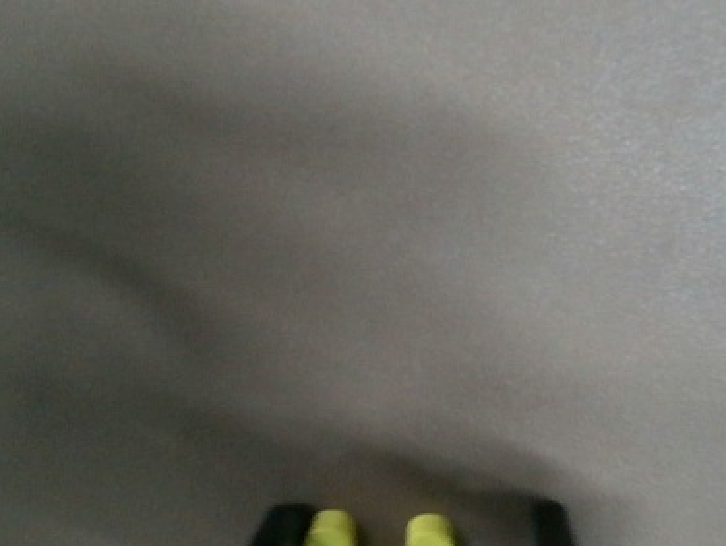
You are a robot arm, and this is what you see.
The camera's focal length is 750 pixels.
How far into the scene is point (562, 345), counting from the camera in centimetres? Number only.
14.3

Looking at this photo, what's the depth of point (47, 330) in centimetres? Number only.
15.8

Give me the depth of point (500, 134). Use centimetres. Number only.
13.9

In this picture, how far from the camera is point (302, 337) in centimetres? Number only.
15.1

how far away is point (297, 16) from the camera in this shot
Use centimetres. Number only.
14.2

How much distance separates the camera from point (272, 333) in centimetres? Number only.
15.2

